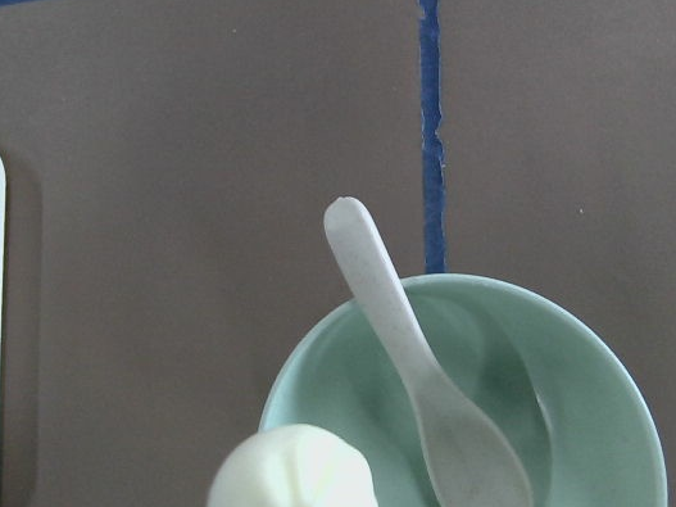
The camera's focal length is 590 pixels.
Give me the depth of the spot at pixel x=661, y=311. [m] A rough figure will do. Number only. 0.24
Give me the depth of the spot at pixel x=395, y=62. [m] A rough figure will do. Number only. 0.28
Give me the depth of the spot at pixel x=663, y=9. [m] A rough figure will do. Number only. 0.25
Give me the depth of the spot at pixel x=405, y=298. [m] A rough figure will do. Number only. 0.22
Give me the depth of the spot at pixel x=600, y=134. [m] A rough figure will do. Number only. 0.25
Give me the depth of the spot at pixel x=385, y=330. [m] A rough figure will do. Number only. 0.23
